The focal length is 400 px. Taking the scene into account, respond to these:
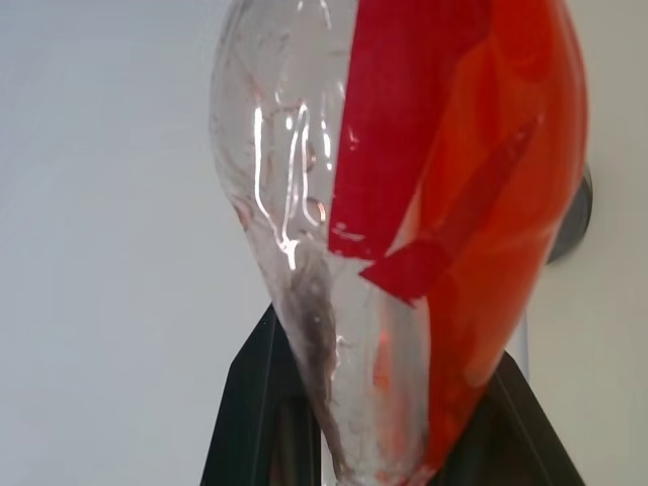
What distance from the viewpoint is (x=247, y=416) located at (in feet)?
0.19

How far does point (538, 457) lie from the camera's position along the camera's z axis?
0.06 m

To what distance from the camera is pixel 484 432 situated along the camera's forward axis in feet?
0.22

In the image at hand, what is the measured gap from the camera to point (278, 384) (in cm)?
6.4

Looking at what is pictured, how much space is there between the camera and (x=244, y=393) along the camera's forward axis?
6.2cm

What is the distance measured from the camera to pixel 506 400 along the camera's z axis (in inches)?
2.59
